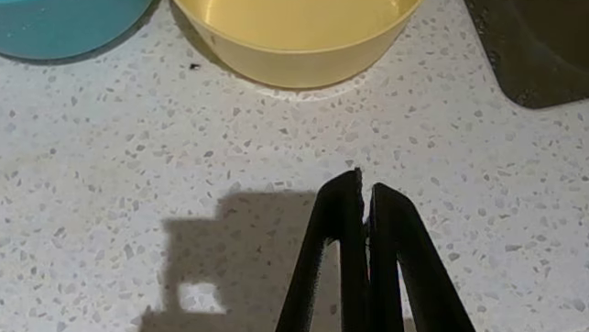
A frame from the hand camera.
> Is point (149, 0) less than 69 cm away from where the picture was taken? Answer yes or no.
yes
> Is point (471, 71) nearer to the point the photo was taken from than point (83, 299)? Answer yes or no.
no
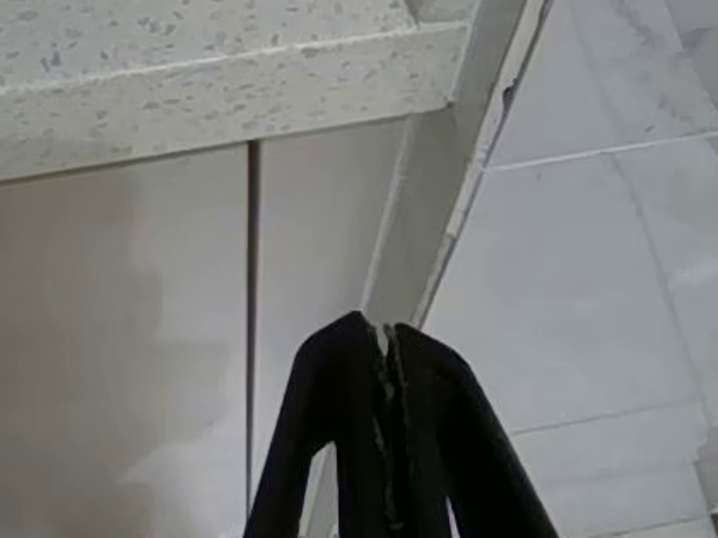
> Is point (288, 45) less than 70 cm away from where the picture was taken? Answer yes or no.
yes
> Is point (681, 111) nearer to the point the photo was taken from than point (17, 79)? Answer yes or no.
no
